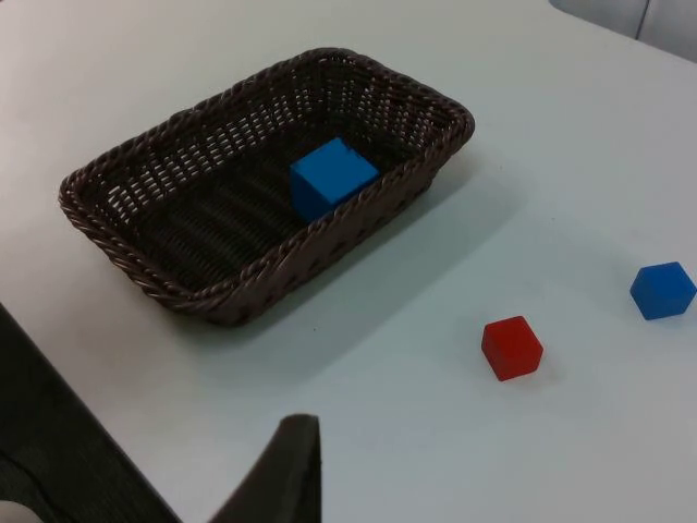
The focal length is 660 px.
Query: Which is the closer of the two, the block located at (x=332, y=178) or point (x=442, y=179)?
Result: The block located at (x=332, y=178).
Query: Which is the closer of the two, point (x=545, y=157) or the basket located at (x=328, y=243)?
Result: The basket located at (x=328, y=243).
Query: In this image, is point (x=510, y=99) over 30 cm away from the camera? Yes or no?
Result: Yes.
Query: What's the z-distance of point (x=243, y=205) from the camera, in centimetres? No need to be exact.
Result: Approx. 56 cm.
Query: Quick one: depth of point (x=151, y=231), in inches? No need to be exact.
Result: Approx. 21 in.
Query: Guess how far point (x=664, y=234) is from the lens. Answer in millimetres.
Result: Approx. 536 mm.
